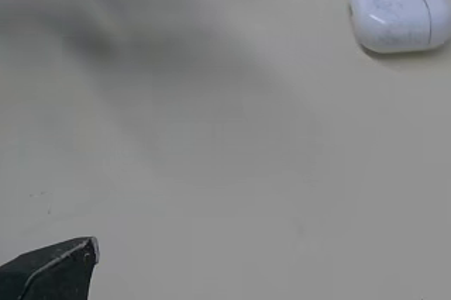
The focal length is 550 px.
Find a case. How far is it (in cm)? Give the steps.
Location: (400, 7)
Edges: (351, 14), (448, 4)
Size in the image = sqrt((448 - 351)^2 + (14 - 4)^2) = 98 px
Physical size: about 4.6 cm
Distance = focal length * physical size / size in the image = 550 * 4.6 / 98 = 25.8 cm
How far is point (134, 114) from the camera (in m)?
0.250
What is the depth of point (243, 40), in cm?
27.7
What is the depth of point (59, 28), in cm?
28.3
